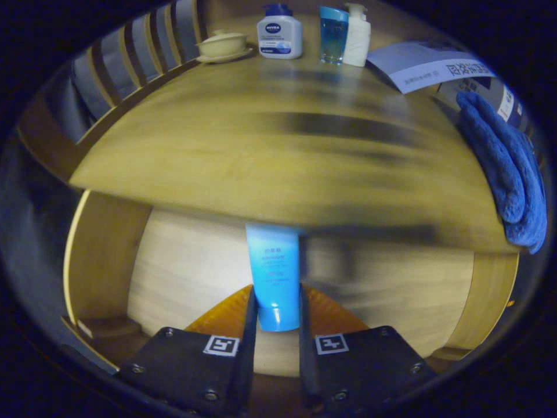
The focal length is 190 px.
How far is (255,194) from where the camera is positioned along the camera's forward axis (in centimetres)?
7.9

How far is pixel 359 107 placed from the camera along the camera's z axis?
0.112 metres

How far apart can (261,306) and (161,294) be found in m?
0.141

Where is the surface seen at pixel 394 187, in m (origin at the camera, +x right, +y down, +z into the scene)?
(0.056, -0.012, 0.079)

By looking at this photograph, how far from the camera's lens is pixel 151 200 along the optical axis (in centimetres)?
8.2

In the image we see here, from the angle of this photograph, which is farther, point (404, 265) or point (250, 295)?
point (404, 265)

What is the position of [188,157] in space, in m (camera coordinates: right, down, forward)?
(-0.049, -0.033, 0.091)

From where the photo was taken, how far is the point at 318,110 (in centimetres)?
10.9

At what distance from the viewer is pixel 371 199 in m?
0.076

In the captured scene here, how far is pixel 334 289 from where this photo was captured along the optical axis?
167mm

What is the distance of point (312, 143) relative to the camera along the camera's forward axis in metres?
0.091

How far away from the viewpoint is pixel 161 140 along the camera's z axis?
0.101 m

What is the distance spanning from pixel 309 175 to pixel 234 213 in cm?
3.7

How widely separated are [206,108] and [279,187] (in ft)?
0.320

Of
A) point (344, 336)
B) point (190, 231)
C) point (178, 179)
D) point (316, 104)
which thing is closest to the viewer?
point (344, 336)

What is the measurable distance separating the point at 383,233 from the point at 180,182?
9.7 centimetres

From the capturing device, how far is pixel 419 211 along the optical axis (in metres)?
0.074

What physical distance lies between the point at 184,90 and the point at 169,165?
0.417ft

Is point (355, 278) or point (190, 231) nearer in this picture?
point (355, 278)

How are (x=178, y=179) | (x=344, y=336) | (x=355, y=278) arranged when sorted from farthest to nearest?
(x=355, y=278) → (x=178, y=179) → (x=344, y=336)

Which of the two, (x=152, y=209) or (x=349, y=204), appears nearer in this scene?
(x=349, y=204)

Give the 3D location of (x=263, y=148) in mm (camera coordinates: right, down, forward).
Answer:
(-7, -35, 90)

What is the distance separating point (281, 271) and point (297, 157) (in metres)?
0.079
